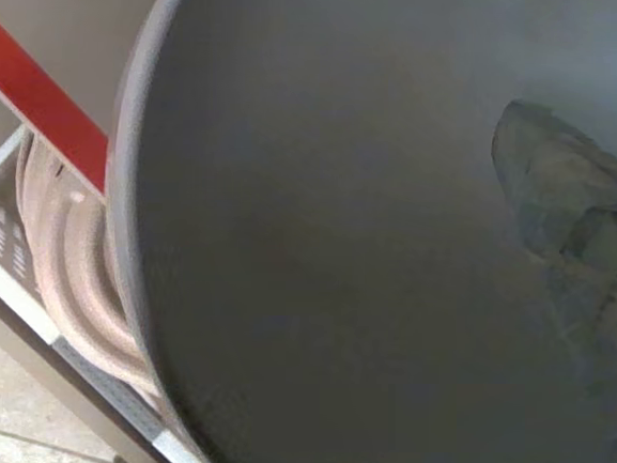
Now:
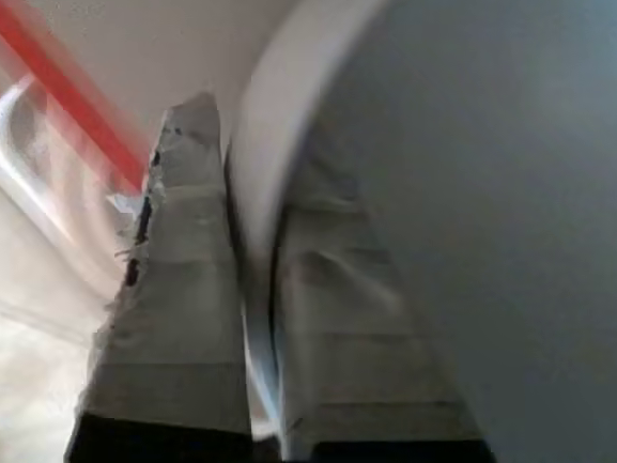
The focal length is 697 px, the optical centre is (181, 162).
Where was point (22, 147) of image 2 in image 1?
out of view
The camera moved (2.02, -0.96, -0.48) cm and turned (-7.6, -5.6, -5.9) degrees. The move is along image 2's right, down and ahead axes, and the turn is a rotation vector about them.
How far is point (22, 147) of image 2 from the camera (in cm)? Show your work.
Same point in image 1: out of view, so can't triangulate
Depth by eye ≈ 36.0 cm
